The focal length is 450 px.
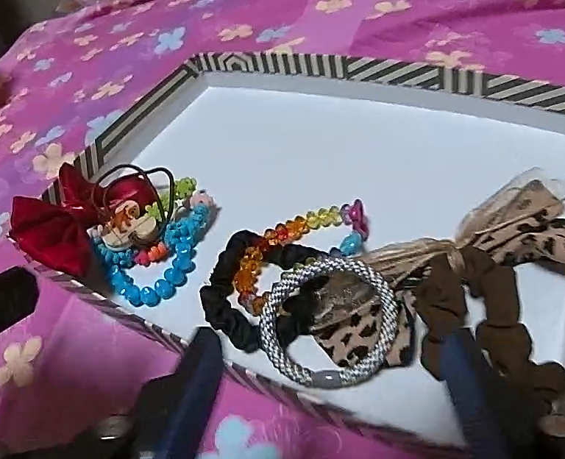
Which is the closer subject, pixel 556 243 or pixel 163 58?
pixel 556 243

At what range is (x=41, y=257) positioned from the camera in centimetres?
22.7

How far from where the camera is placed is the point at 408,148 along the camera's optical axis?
27.7 centimetres

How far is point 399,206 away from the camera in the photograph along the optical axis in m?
0.248

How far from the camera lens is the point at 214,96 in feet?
1.255

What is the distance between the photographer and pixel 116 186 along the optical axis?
0.975 feet

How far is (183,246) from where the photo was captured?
256mm

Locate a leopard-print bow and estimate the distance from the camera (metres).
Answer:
[536, 241], 0.181 metres

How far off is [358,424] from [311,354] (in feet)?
0.180

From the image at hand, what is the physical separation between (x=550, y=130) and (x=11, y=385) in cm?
37.7

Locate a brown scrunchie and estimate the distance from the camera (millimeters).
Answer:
[499, 311], 167 millimeters

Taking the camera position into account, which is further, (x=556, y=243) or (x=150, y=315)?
(x=150, y=315)

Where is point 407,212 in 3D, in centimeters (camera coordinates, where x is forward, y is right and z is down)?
(24.4, 6.9, -0.9)

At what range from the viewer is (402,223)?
0.239m

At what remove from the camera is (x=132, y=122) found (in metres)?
0.337

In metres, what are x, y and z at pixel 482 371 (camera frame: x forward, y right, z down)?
(0.092, 0.045, 0.032)

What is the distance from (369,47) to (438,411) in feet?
1.040

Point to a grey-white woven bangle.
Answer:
(330, 326)

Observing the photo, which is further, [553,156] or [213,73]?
[213,73]

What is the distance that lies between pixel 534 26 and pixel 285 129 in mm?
277
